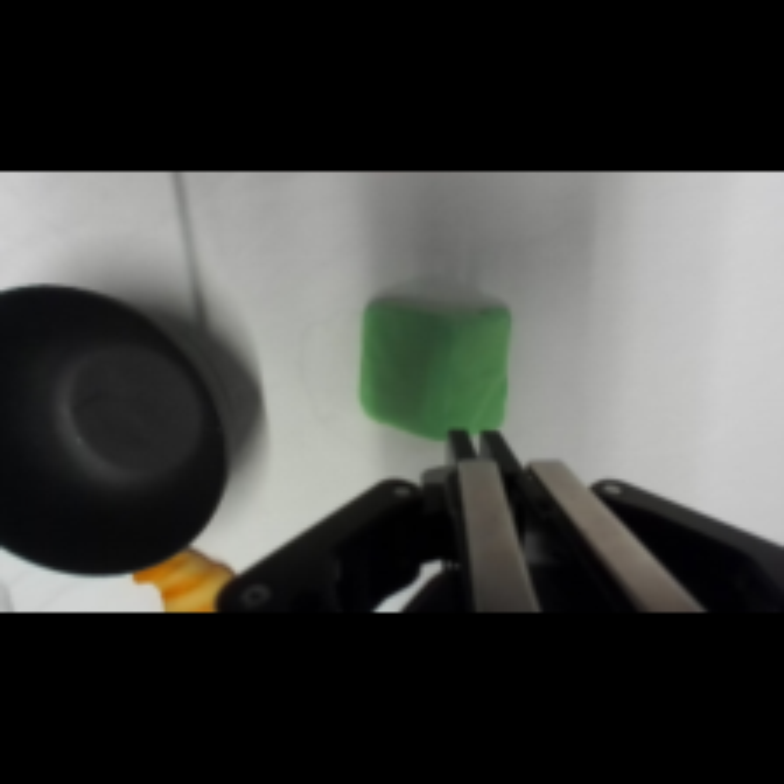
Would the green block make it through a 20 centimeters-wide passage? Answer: Yes
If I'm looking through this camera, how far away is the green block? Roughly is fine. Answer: Around 25 centimeters
